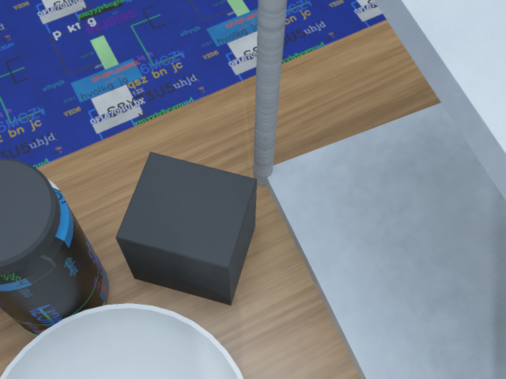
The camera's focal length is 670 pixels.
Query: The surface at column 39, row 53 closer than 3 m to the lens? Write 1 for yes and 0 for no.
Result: 1
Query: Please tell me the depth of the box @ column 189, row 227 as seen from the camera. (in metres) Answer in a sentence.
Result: Measured from the camera, the box @ column 189, row 227 is 0.425 m away.
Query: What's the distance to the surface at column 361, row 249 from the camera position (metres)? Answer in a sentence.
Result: In camera coordinates, the surface at column 361, row 249 has a depth of 0.493 m.
